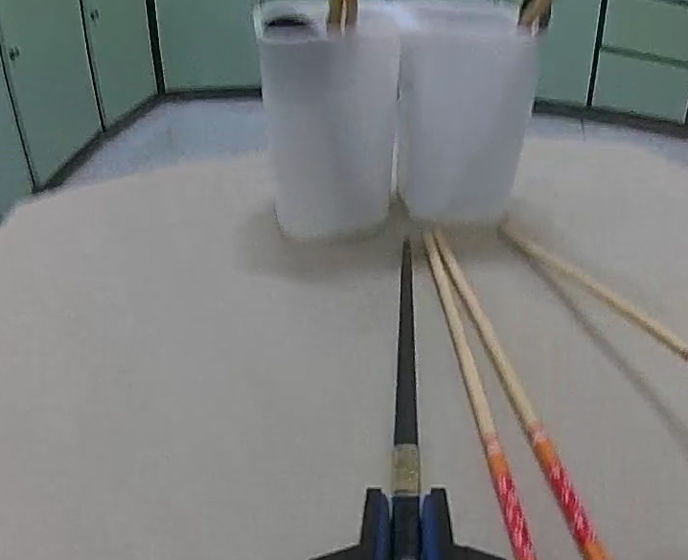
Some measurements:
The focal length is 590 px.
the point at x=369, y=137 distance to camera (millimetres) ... 303
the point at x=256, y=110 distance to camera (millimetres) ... 2122
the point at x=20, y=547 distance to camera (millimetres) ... 182
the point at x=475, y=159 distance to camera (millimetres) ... 320
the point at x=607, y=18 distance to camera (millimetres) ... 1757
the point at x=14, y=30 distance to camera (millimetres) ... 1385
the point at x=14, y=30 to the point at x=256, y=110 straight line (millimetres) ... 964
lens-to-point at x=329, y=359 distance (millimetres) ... 256
